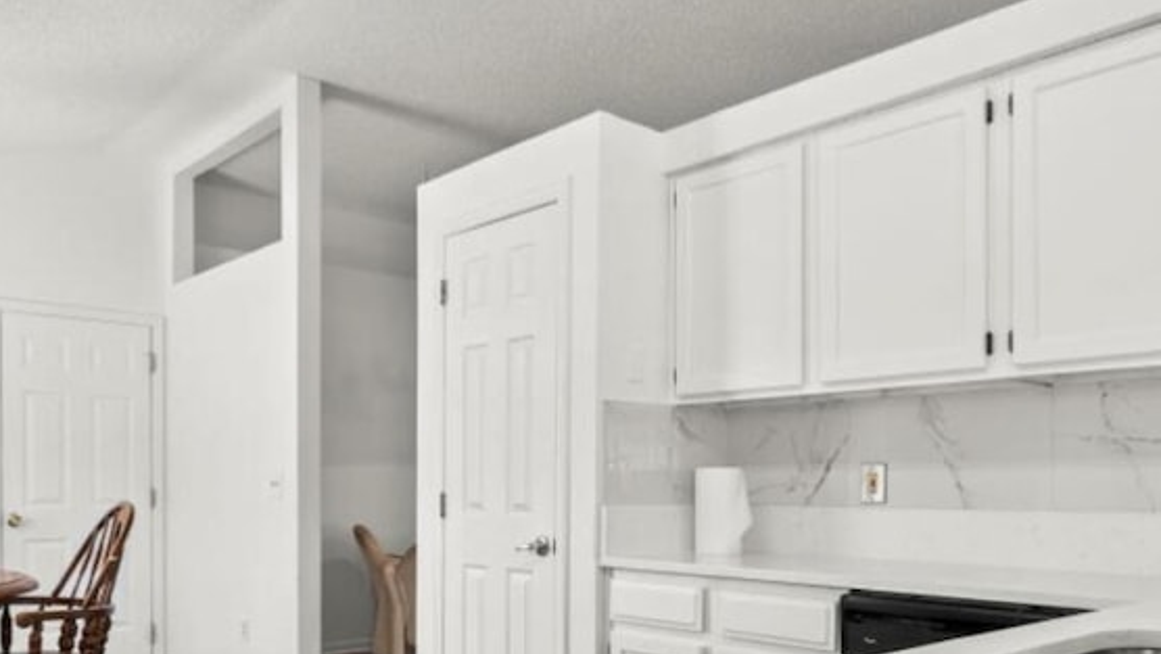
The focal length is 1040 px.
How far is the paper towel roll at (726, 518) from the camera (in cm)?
325.6
